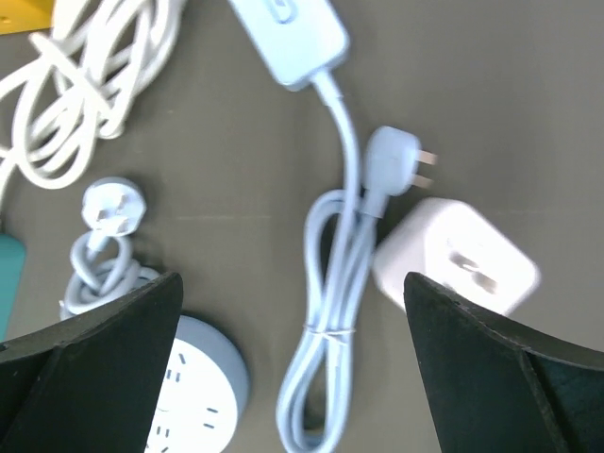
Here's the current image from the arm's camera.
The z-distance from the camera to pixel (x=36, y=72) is 0.22 m.
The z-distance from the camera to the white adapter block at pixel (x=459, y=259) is 0.18 m.
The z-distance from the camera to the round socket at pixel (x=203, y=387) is 0.24 m.
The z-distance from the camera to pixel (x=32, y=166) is 0.23 m.
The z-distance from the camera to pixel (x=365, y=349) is 0.25 m.
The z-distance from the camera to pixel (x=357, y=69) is 0.22 m.
